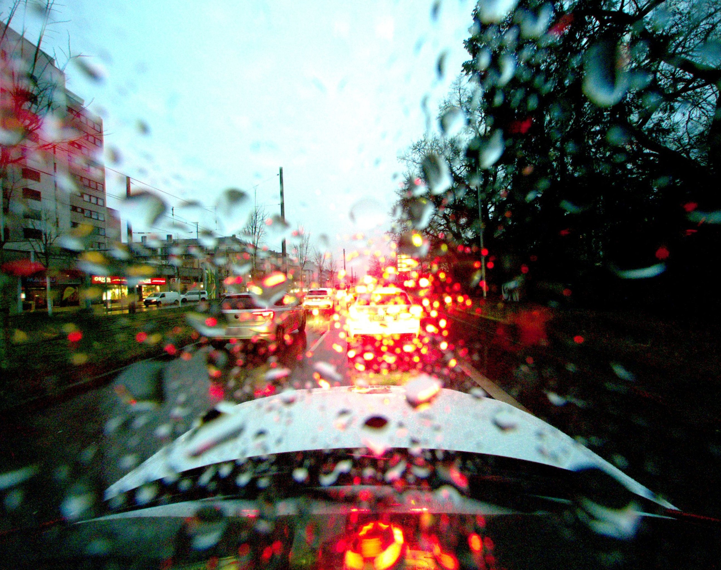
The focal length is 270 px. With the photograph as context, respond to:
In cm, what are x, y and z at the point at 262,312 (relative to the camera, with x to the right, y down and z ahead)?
(-243, 68, 637)

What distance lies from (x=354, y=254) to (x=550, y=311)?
5122 mm

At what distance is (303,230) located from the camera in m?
24.6

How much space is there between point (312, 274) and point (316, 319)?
259cm

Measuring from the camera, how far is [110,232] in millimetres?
60421

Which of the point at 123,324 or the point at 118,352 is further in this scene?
the point at 123,324

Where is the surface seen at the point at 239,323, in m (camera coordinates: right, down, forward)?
(-2.92, 0.92, 6.25)

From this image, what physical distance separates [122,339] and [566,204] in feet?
43.2

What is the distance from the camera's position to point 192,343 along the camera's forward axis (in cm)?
681

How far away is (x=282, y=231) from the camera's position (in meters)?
19.5

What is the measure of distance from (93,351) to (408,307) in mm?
7427

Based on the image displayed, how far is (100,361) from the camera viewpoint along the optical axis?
5315 millimetres

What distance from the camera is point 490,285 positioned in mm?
13530

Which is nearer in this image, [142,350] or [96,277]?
[142,350]

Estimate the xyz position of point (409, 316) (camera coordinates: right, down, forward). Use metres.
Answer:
(1.02, 0.75, 6.23)

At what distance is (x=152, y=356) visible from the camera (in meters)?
5.63

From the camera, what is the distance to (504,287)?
36.4 feet

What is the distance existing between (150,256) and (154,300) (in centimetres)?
1090

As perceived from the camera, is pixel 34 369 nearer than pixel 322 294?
Yes

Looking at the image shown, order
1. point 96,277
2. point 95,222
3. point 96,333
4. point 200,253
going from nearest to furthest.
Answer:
1. point 96,333
2. point 200,253
3. point 96,277
4. point 95,222

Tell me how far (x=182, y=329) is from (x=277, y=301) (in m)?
5.45

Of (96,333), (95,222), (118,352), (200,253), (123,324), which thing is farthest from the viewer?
(95,222)

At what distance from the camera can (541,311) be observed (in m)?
7.13
